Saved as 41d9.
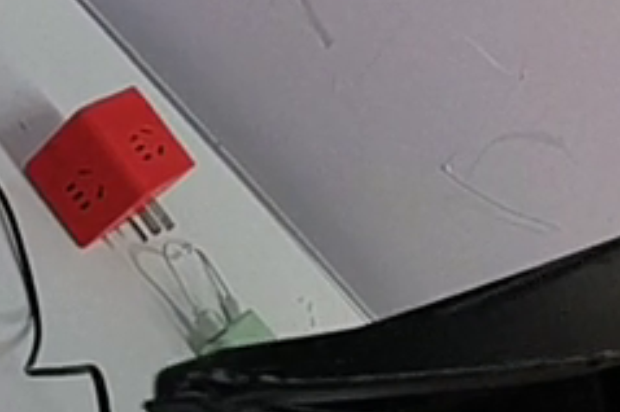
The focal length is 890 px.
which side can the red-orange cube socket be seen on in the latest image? Left.
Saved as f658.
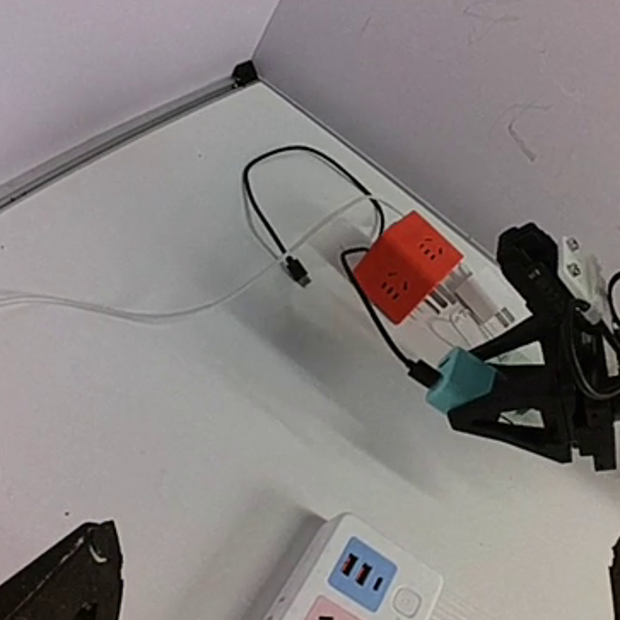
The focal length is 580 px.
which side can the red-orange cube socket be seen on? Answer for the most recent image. Right.
